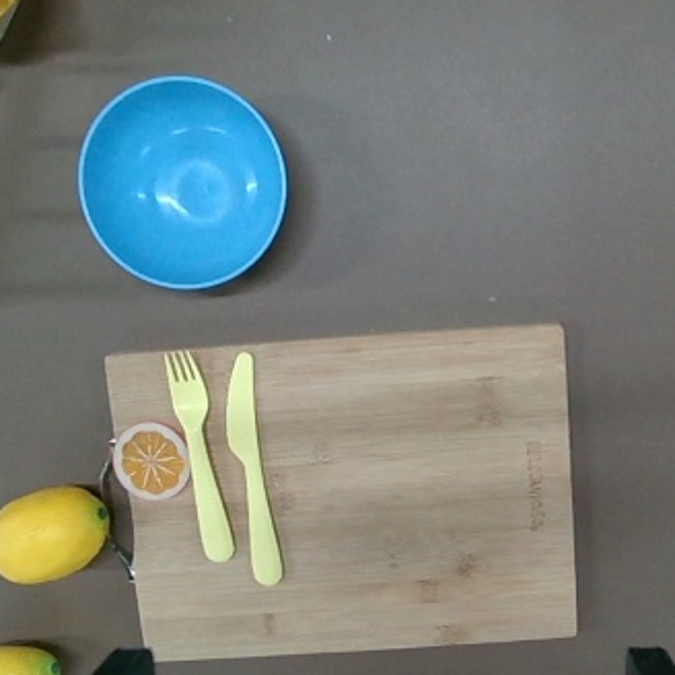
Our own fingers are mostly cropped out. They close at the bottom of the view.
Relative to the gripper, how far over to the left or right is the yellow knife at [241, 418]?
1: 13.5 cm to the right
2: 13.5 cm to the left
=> 2: 13.5 cm to the left
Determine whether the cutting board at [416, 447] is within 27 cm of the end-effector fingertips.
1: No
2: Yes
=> 1: No
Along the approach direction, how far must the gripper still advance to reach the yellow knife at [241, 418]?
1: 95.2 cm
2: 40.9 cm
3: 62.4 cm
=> 2: 40.9 cm
